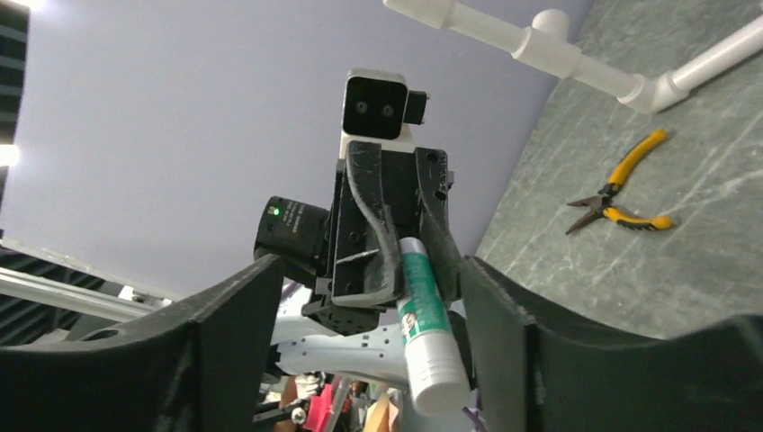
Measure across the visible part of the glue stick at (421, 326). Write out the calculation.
Real size ~ 1.8 cm
Endpoints: (401, 330), (448, 321)
Size in the image = sqrt((448 - 401)**2 + (330 - 321)**2) = 48 px
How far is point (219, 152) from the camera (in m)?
0.719
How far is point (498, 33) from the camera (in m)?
0.395
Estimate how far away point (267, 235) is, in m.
0.303
